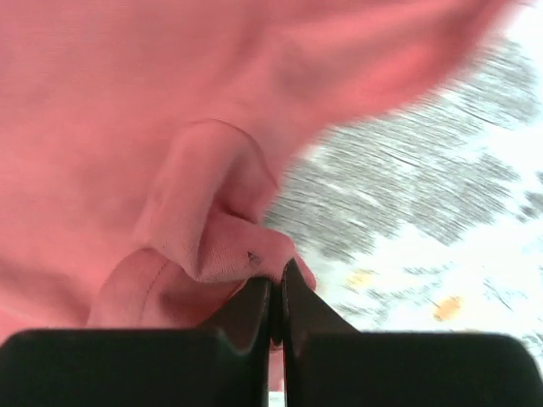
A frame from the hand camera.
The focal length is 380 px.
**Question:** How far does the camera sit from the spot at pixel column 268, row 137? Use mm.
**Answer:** 164 mm

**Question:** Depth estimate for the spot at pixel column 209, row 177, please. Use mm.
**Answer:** 160 mm

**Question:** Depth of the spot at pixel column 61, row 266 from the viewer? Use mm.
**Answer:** 190 mm

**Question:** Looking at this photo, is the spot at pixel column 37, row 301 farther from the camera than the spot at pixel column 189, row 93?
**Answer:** yes

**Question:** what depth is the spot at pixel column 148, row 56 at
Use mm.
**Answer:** 152 mm

